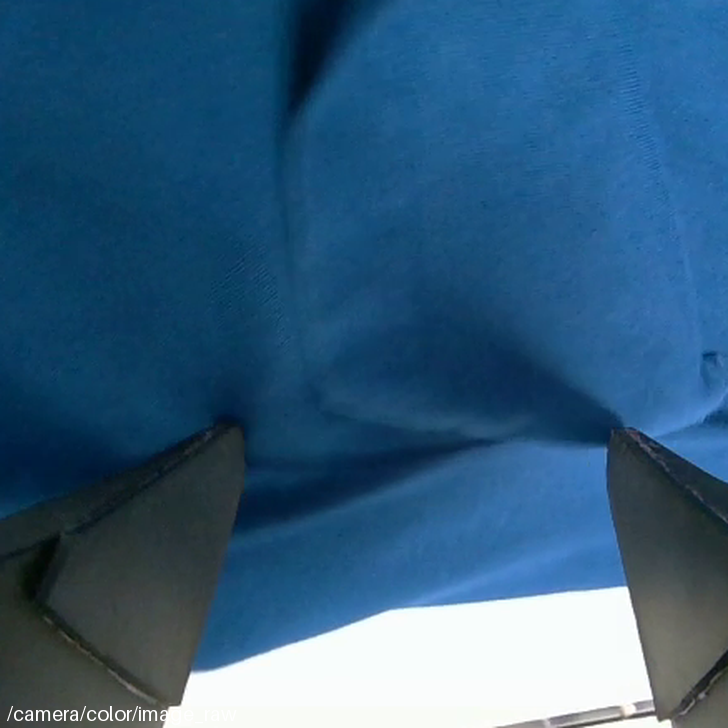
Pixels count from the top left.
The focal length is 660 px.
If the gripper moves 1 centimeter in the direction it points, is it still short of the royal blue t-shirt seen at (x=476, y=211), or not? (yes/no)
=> Yes.
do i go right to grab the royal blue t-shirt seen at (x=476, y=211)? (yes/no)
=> Yes.
